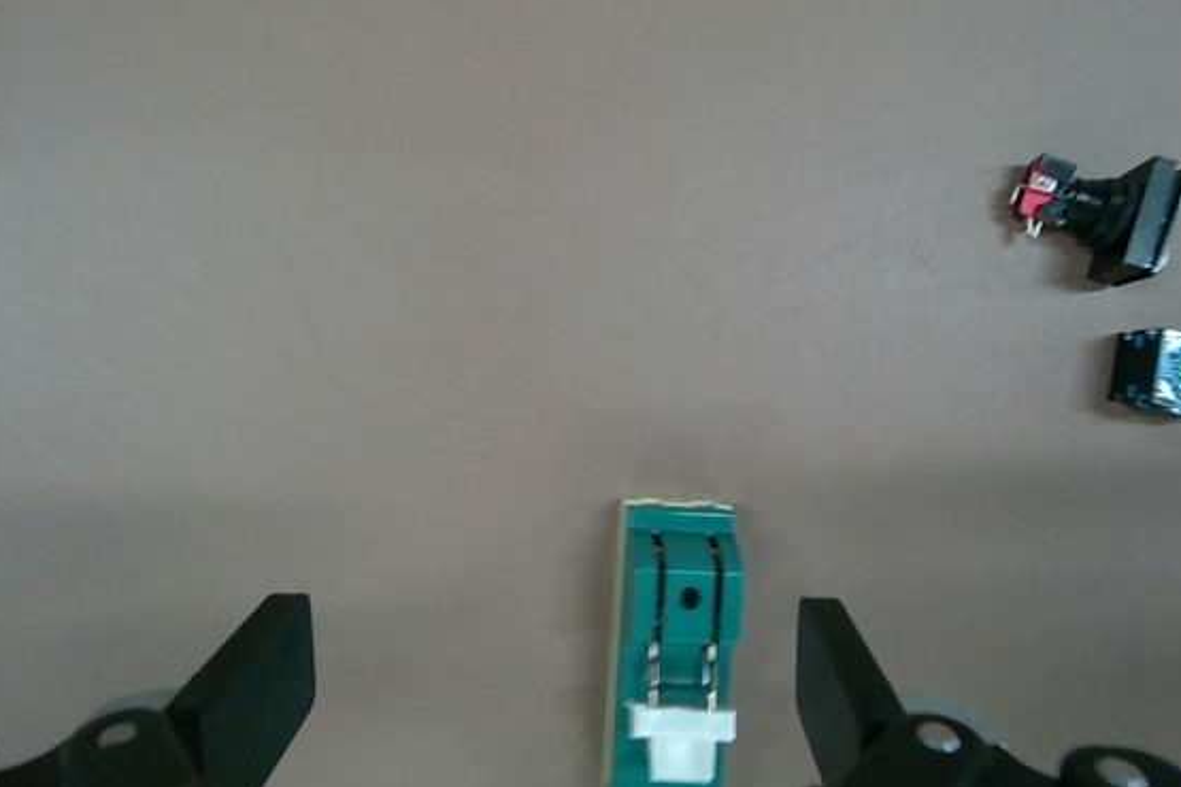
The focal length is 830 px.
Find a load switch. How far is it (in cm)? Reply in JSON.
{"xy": [675, 664], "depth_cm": 30.9}
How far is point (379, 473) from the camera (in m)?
0.341
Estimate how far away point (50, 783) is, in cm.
10.1
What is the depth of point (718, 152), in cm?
36.1
